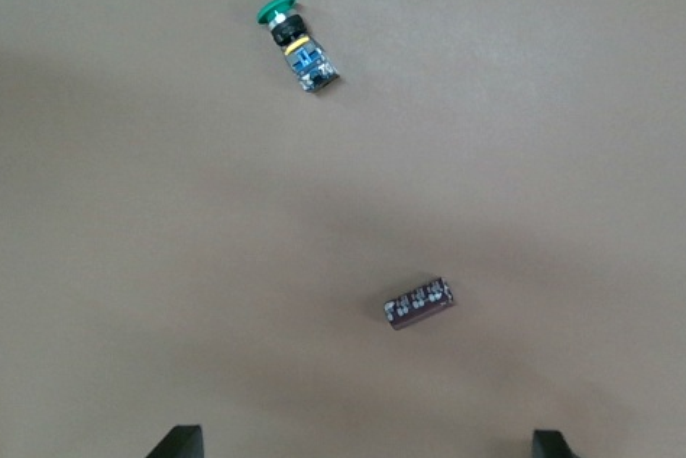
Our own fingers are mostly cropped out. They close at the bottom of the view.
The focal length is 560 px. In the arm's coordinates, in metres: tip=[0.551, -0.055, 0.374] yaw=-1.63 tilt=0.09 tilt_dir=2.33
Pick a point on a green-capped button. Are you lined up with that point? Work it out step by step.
Green-capped button: pixel (294, 42)
Going straight down, the gripper lands at: (419, 230)
Error right in the image ≈ -0.103 m
Error up in the image ≈ 0.168 m
Image right, in the arm's axes = (cos(yaw), sin(yaw)) = (cos(-1.63), sin(-1.63)) = (-0.059, -0.998)
Image up, in the arm's axes = (-sin(yaw), cos(yaw)) = (0.998, -0.059)
Move = error right × image right + error up × image up = -0.103 × (-0.059, -0.998) + 0.168 × (0.998, -0.059) = (0.174, 0.093) m
Target = tip + move = (0.551, -0.055) + (0.174, 0.093) = (0.725, 0.038) m
Distance to move = √(0.174² + 0.093²) = 0.197 m
Lined up (within 0.02 m)? 0.197 ≥ 0.02, so no
